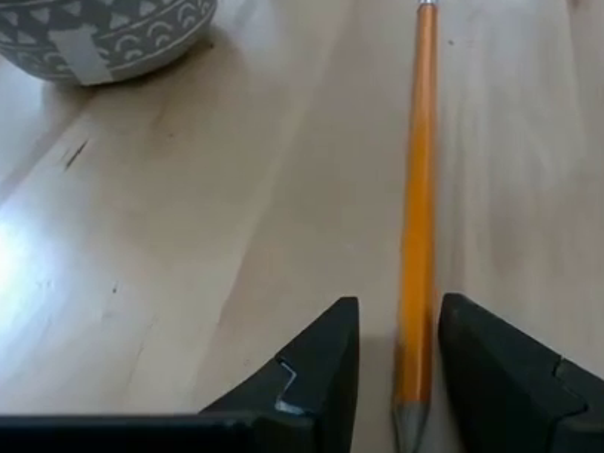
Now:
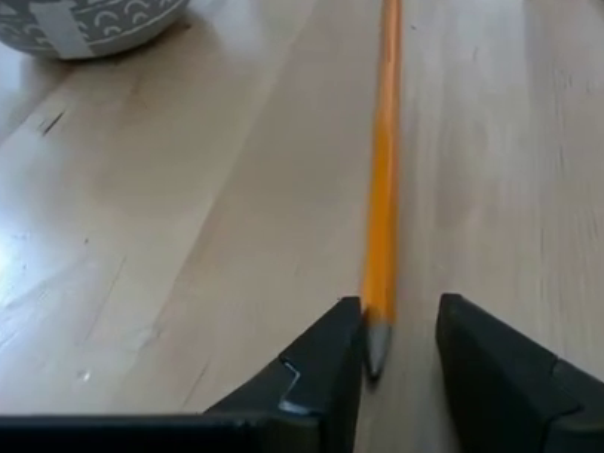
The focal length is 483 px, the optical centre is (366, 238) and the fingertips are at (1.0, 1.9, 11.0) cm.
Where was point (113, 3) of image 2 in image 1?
[135, 27]
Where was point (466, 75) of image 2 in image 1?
[511, 94]
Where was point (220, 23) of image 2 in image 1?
[245, 41]
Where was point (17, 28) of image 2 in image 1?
[36, 57]
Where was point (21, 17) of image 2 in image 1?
[40, 45]
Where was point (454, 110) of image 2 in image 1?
[500, 133]
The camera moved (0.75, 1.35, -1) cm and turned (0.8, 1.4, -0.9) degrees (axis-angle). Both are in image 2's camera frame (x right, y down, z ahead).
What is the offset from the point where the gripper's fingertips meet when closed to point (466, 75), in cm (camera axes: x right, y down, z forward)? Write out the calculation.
Match in image 1: (511, 94)
Lens distortion: small
With the camera's turn undone = (511, 94) rotated by (-0.8, -1.4, 0.9) degrees = (500, 104)
Shift in x = 500 - 466 = 34 px
Pixels from centre = 500 - 366 = 134 px
Depth = (focal length · move right - pixels from centre · move ahead) / shift = (483 · 0.75 - 134 · (-1)) / 34 = (362.25 - (-134)) / 34 = 496.25 / 34 = 14.6 cm
Right of the camera = (x - centre x) · depth / focal length = (466 - 366) · 14.6 / 483 = 3.0 cm
Down from the camera = (y - centre y) · depth / focal length = (75 - 238) · 14.6 / 483 = -4.9 cm
Offset = (right, down, depth) - fingertips = (3.0, -4.9, 14.6) - (1.0, 1.9, 11.0) = (2.0, -6.8, 3.6) cm
Between the fingers? no
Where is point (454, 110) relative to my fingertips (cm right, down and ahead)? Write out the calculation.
Match in image 1: (500, 133)
Lens distortion: small
With the camera's turn undone = (500, 133) rotated by (-0.8, -1.4, 0.9) degrees = (489, 143)
Shift in x = 489 - 454 = 35 px
Pixels from centre = 489 - 366 = 123 px
Depth = (focal length · move right - pixels from centre · move ahead) / shift = (483 · 0.75 - 123 · (-1)) / 35 = (362.25 - (-123)) / 35 = 485.25 / 35 = 13.9 cm
Right of the camera = (x - centre x) · depth / focal length = (454 - 366) · 13.9 / 483 = 2.5 cm
Down from the camera = (y - centre y) · depth / focal length = (110 - 238) · 13.9 / 483 = -3.7 cm
Offset = (right, down, depth) - fingertips = (2.5, -3.7, 13.9) - (1.0, 1.9, 11.0) = (1.5, -5.6, 2.9) cm
Between the fingers? no
